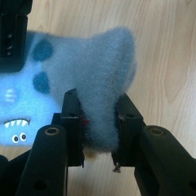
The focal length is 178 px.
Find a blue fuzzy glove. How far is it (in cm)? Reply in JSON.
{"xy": [68, 74], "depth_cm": 9.4}
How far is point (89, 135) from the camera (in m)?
0.08
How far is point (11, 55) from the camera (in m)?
0.10
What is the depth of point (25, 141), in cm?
10.6
